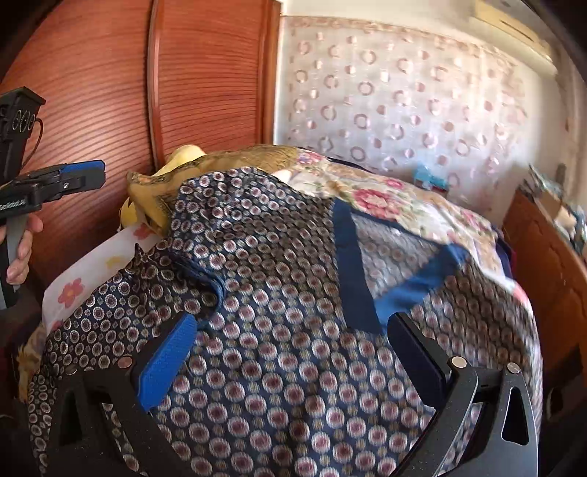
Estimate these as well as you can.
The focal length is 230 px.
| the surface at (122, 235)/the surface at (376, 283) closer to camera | the surface at (376, 283) |
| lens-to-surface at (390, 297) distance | 244 mm |
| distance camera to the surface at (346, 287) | 253 mm |
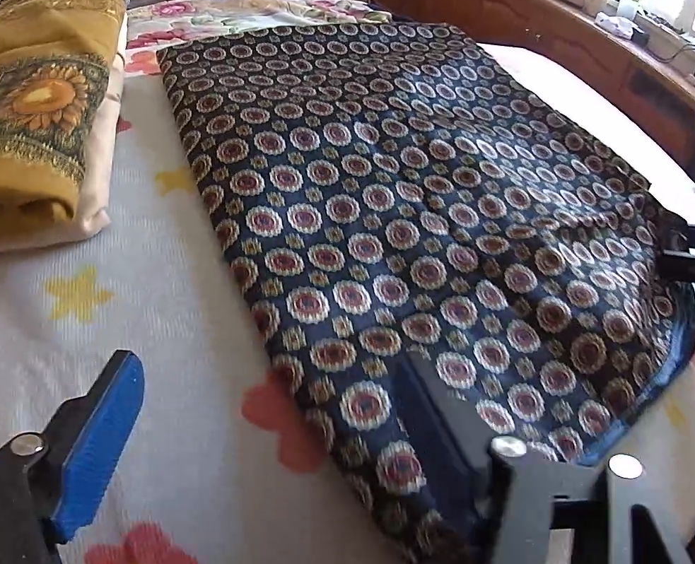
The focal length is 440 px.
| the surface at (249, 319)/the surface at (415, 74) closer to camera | the surface at (249, 319) |
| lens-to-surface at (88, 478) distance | 67 mm |
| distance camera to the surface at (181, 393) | 136 mm |
